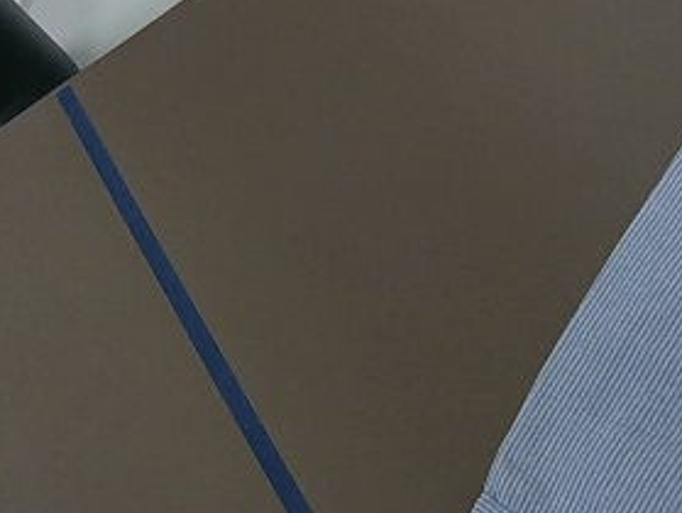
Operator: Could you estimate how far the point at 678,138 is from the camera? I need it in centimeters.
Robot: About 52 centimeters.
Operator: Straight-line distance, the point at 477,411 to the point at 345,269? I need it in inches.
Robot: About 4 inches.
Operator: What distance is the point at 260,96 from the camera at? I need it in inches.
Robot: About 23 inches.
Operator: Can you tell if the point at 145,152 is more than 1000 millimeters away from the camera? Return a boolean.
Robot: False
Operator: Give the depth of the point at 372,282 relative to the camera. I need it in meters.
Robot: About 0.54 meters.
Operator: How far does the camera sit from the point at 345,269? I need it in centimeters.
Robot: About 54 centimeters.
